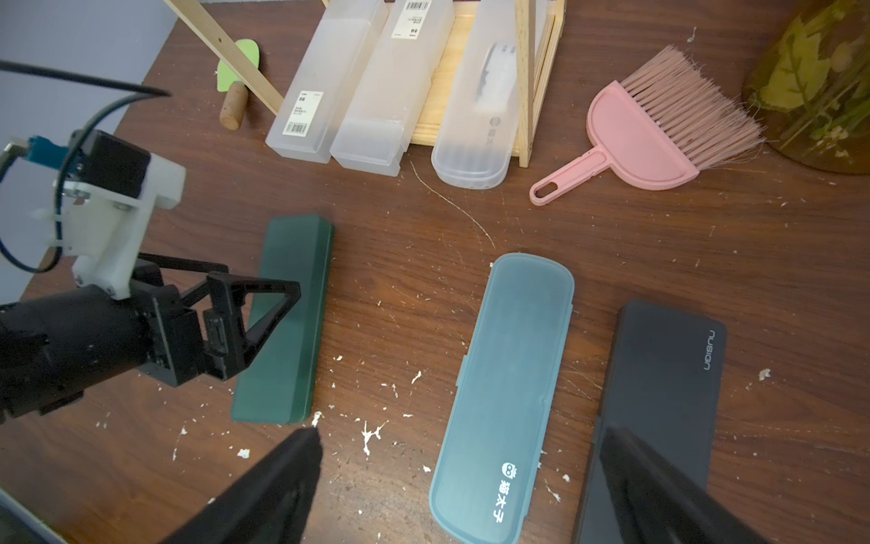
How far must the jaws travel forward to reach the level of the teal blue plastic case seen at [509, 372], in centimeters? The teal blue plastic case seen at [509, 372] is 13.3 cm ahead.
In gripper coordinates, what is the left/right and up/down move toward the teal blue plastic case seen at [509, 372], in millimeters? The sideways and vertical offset from the gripper's axis to the teal blue plastic case seen at [509, 372] is 52 mm right and 97 mm down.
